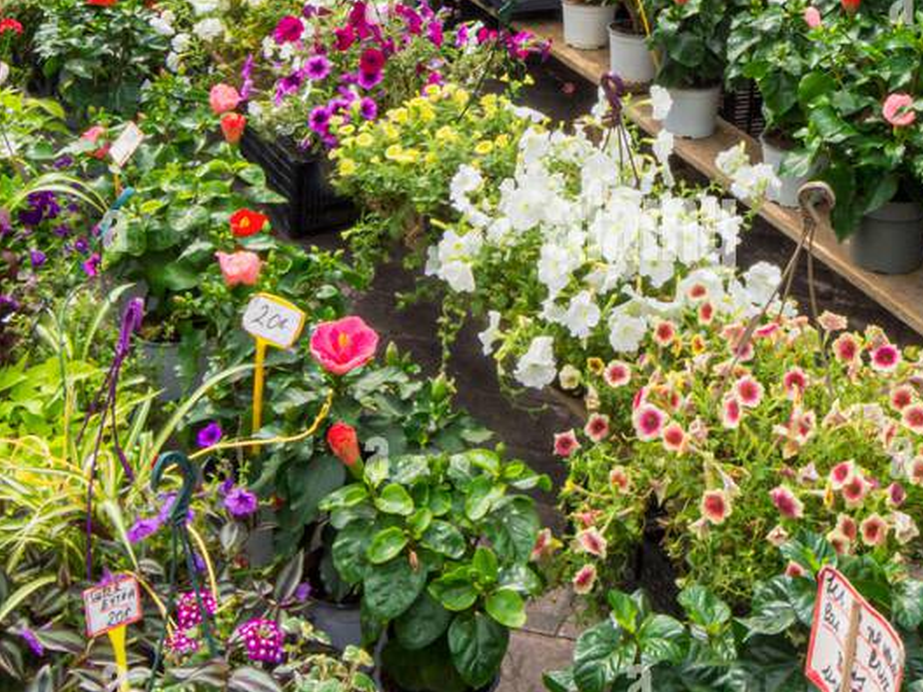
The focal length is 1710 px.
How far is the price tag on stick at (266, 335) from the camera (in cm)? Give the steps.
Opposite edges: (301, 311), (251, 432)
Physical size: about 20.4 cm
Size in pixels = sqrt((301 - 251)^2 + (432 - 311)^2) = 131 px
Distance = focal length * physical size / size in pixels = 1710 * 20.4 / 131 = 266.3 cm
